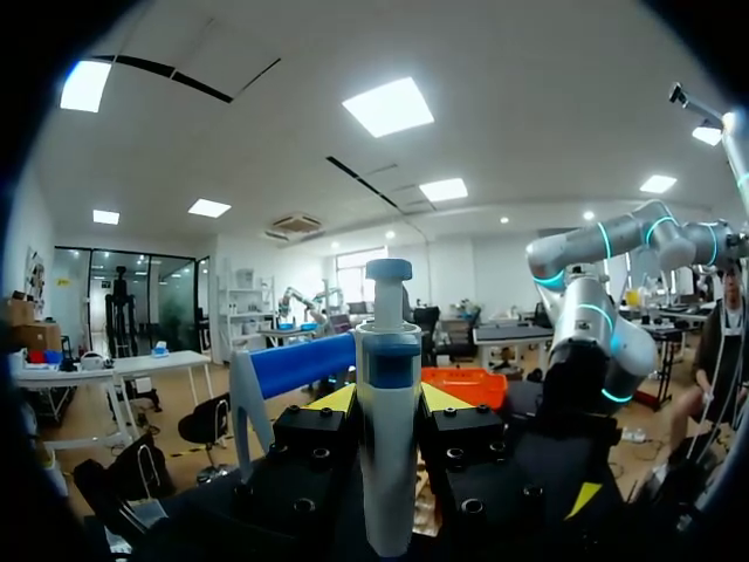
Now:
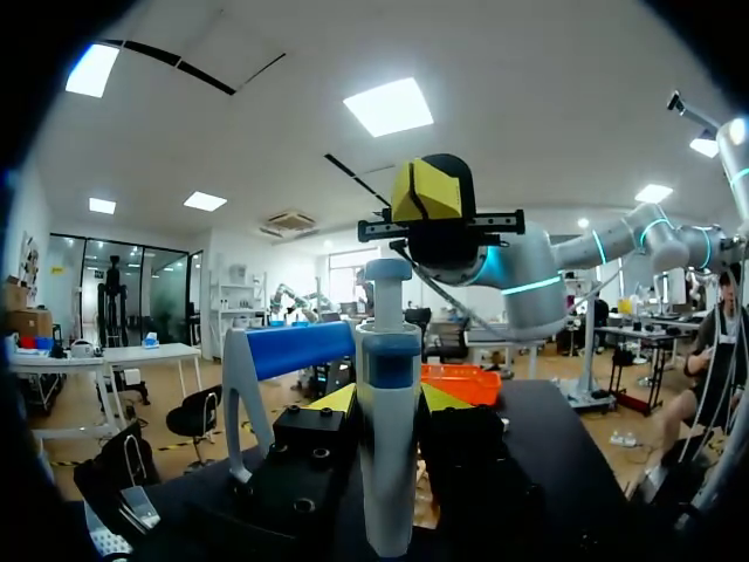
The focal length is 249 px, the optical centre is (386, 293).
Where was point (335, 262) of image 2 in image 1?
[342, 263]
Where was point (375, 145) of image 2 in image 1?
[377, 146]
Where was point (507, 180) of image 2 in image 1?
[510, 176]
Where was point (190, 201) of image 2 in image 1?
[194, 209]
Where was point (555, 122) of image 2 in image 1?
[556, 115]
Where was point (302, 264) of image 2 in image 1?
[310, 265]
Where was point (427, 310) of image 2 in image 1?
[435, 309]
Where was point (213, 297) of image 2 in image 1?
[221, 302]
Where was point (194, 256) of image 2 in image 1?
[201, 262]
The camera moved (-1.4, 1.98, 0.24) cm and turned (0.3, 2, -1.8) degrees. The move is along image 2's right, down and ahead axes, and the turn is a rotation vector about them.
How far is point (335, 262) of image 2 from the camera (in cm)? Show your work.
In image 1: (342, 263)
Lens distortion: small
Without the rotation = (342, 263) rotated by (-0.3, -2, 1.8) degrees = (334, 263)
Disparity in x = 334 − 335 = -1 px, too small to triangulate
Estimated depth ≈ 652.5 cm
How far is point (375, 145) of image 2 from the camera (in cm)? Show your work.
In image 1: (377, 146)
Lens distortion: too large to triangulate
Estimated depth ≈ 222.1 cm
